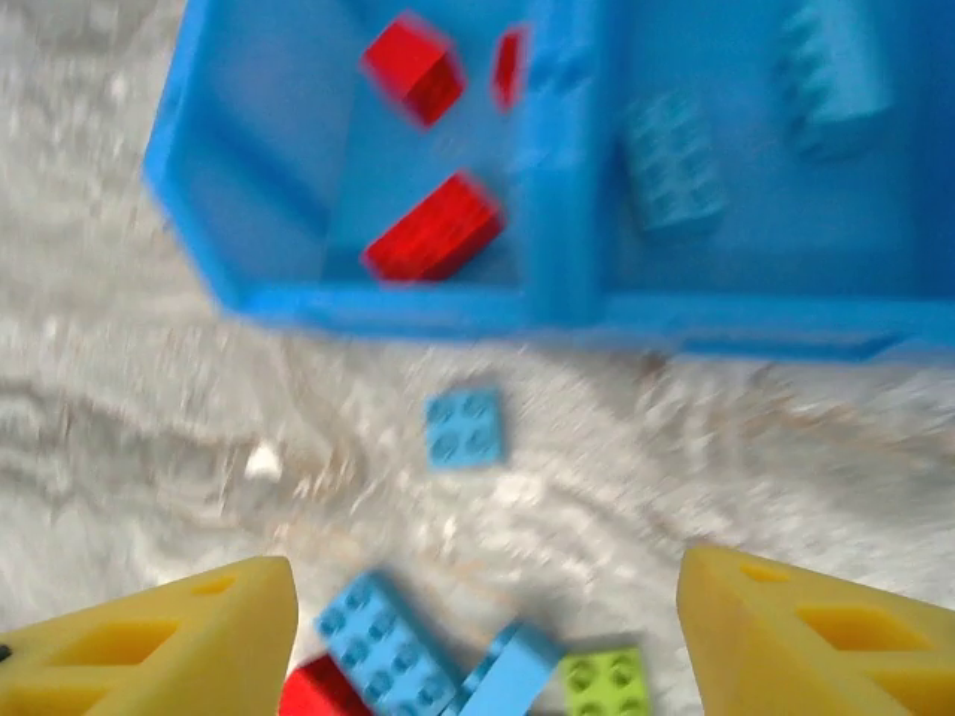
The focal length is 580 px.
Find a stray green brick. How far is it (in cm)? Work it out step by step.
Pixel: (605, 685)
Opposite edges: (565, 690), (645, 681)
Span in the image = sqrt((645 - 565)^2 + (690 - 681)^2) = 81 px
True span ≈ 3.1 cm
Distance = focal length * true span / span in the image = 580 * 3.1 / 81 = 22.2 cm
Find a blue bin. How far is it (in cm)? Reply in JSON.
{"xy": [284, 163], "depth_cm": 27.7}
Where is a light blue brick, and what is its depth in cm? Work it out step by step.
Pixel: (403, 674)
Opposite edges: (351, 683), (422, 626)
Span in the image = sqrt((422 - 351)^2 + (683 - 626)^2) = 91 px
True span ≈ 3.6 cm
Distance = focal length * true span / span in the image = 580 * 3.6 / 91 = 22.9 cm
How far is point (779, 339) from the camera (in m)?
0.21
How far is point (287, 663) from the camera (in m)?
0.09
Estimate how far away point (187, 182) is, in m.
0.22
